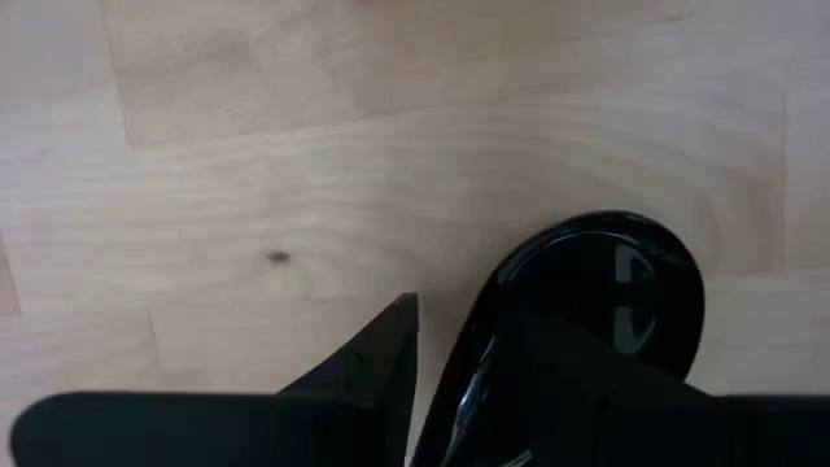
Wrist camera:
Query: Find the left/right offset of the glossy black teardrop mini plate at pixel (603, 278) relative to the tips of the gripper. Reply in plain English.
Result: For the fingers to line up with the glossy black teardrop mini plate at pixel (603, 278), the hand should shift 3 centimetres right.
